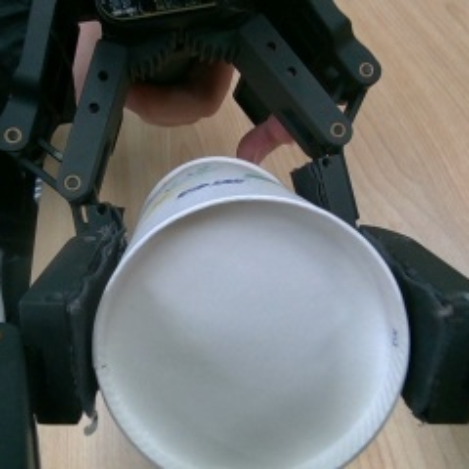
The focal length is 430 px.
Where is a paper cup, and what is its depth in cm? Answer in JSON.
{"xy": [251, 329], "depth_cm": 7.4}
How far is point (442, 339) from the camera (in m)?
0.069
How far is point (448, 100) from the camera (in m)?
0.271
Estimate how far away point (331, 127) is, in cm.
13.5
